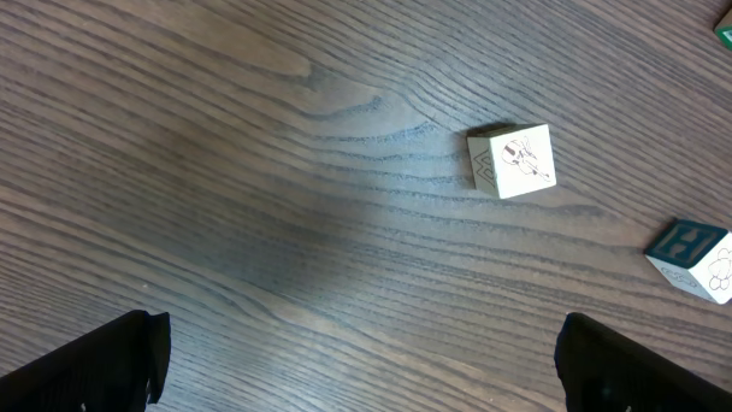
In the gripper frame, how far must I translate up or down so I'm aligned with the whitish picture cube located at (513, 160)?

0.4 cm up

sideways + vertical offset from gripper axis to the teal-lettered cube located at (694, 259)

18.9 cm right / 5.2 cm down

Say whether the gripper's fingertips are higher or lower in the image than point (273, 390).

higher

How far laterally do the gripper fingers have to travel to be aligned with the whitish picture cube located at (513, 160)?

8.0 cm right

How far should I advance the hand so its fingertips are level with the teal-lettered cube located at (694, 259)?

10.4 cm

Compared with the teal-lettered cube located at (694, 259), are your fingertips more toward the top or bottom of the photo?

bottom

